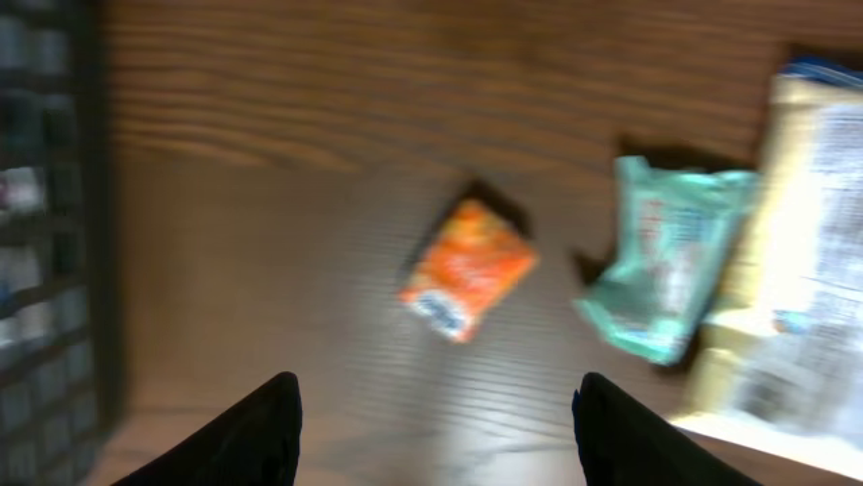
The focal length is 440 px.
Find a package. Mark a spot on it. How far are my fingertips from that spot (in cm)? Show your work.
Where the fingertips would meet: pixel (429, 398), depth ≈ 9.5 cm
Package: pixel (478, 261), depth ≈ 24.9 cm
Forward = object depth - fingertip depth = 24.9 - 9.5 = 15.4 cm
Right of the fingertips ≈ 2.6 cm
Down from the fingertips ≈ -2.4 cm
Straight-line distance = sqrt(forward^2 + right^2 + down^2) = sqrt(15.4^2 + 2.6^2 + (-2.4)^2) = 15.8 cm
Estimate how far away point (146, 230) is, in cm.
29.8
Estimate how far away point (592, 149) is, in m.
0.259
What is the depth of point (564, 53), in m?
0.248
